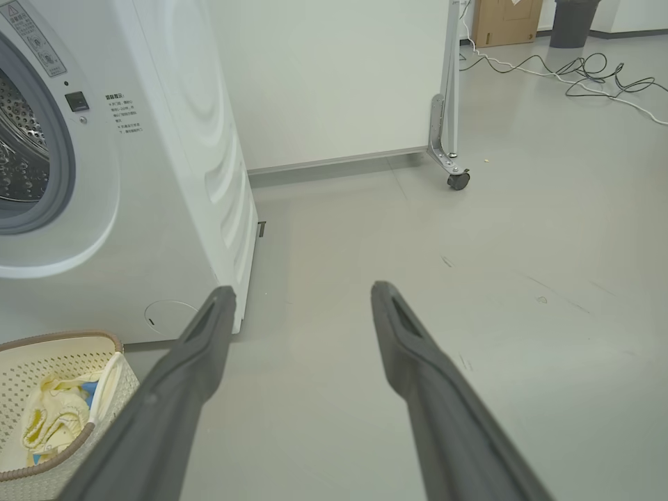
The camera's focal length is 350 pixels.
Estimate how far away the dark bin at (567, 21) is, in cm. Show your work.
Physical span ≈ 22.8 cm
Endpoints: (554, 20), (591, 25)
Span in the image = sqrt((591 - 554)^2 + (25 - 20)^2) = 37 px
Depth = focal length * physical span / span in the image = 350 * 22.8 / 37 = 215.7 cm
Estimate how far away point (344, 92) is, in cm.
99.5
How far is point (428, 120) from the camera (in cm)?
106.0
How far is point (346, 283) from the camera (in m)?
0.771
